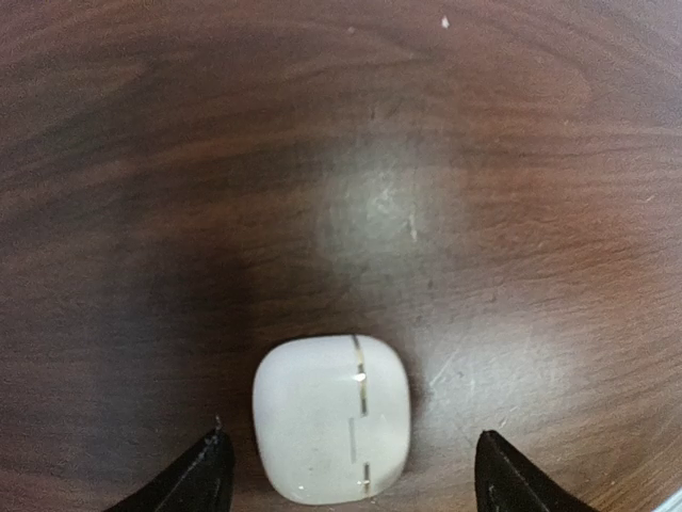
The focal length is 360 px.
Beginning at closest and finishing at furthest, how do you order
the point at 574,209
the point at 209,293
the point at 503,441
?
the point at 503,441 → the point at 209,293 → the point at 574,209

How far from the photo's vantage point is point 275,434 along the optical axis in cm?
9.2

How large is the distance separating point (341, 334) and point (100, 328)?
3.25 inches

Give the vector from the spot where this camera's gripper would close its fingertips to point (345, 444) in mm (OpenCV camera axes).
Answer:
(-2, -2, 1)

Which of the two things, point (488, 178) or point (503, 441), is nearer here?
point (503, 441)

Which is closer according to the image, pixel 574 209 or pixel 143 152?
pixel 143 152

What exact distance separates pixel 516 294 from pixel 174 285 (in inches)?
4.66

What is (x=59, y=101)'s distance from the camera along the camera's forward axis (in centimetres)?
9.5

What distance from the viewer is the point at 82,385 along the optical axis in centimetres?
9.9

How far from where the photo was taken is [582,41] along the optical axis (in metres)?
0.129

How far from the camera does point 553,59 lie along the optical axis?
12.6 centimetres

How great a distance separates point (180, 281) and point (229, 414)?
4.6 cm

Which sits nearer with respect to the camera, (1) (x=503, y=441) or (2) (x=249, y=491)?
(1) (x=503, y=441)

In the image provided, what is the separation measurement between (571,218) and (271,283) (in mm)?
119

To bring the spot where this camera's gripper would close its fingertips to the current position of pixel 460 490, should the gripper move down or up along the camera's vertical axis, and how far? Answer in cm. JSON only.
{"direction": "down", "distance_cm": 3.7}

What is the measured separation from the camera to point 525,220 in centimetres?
12.3

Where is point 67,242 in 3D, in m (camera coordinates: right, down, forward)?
(-0.098, -0.008, 0.098)

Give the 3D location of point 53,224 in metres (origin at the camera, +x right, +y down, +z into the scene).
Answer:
(-0.105, -0.015, 0.096)

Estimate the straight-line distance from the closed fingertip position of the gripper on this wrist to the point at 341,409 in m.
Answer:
0.014

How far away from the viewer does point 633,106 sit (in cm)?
13.5

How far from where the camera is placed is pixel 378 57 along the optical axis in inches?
4.46

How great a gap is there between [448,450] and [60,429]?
0.150 m

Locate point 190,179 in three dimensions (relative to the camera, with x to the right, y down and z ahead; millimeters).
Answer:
(-51, -28, 105)

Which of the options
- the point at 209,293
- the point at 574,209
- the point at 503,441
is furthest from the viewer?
the point at 574,209

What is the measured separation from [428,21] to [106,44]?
126mm

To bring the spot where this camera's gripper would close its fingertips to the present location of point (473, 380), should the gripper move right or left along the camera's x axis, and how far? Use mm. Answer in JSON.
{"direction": "right", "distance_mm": 44}

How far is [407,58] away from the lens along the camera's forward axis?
11.5 cm
